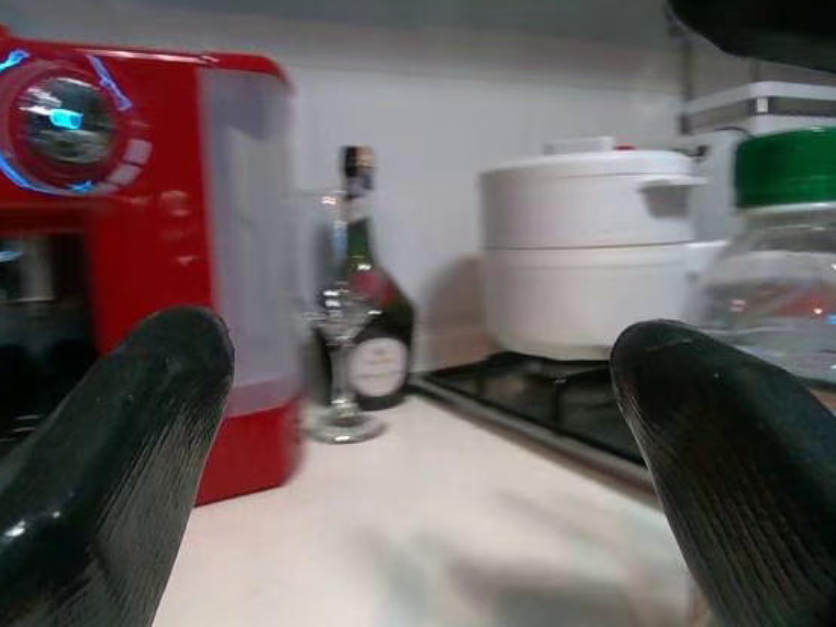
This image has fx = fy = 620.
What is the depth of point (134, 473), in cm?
6.3
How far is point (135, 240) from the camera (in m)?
0.362
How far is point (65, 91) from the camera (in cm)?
33.3
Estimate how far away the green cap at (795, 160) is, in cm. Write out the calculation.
True size ≈ 1.9 cm
Edge pixels: (793, 131), (798, 203)
Apparent size = √((798 − 793)² + (203 − 131)²) = 72 px
Distance from the camera = focal length × true size / apparent size = 620 × 1.9 / 72 = 16.4 cm
